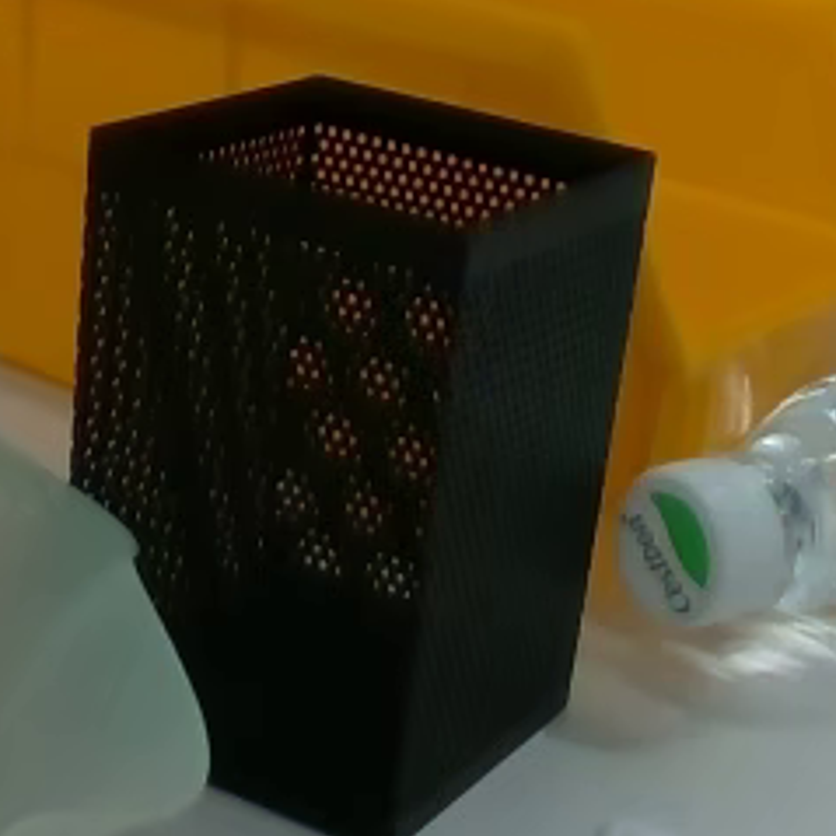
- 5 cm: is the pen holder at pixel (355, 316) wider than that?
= yes
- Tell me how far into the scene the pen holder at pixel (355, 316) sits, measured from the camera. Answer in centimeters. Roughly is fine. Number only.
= 33
